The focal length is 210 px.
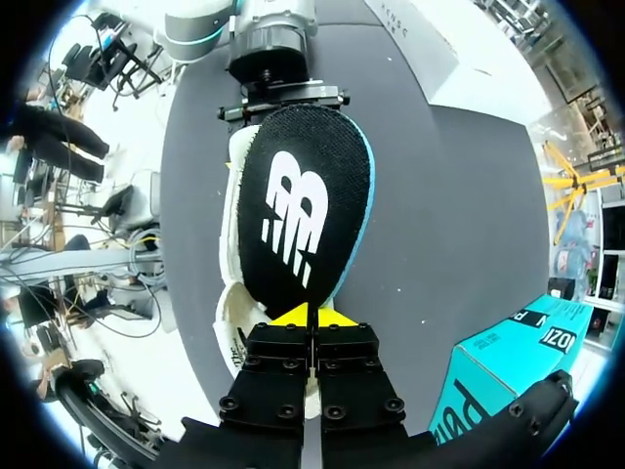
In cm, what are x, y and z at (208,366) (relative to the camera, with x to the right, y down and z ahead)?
(-16.3, 21.1, 23.7)

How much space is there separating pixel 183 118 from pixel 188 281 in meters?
0.256

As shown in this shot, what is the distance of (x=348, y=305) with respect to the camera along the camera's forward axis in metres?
0.229

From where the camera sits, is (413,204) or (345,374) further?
(413,204)

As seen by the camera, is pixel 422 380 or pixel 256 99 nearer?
pixel 256 99

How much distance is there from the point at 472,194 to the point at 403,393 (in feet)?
1.011

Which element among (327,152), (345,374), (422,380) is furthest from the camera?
(422,380)

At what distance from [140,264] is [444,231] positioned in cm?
114.8

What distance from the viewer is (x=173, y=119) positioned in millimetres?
252

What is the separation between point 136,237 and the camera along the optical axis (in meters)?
0.731

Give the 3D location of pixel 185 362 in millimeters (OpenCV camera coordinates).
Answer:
(-906, 924, 1022)

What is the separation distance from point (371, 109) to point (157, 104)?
5.980 ft

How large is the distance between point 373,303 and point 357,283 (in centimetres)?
3.2

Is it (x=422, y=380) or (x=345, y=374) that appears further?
(x=422, y=380)

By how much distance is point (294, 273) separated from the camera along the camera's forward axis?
4.91 inches

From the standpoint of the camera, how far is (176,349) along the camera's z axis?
40.45 inches

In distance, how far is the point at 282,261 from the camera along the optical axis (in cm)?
12.7

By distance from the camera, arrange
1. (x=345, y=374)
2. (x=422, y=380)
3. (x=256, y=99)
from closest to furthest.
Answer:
(x=345, y=374) < (x=256, y=99) < (x=422, y=380)

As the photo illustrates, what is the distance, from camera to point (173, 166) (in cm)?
24.8

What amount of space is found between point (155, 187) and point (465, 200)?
1084 mm

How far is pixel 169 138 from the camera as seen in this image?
0.251 metres

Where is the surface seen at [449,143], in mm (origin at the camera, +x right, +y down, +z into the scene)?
(190, -123, 226)

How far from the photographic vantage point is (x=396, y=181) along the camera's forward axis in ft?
0.753
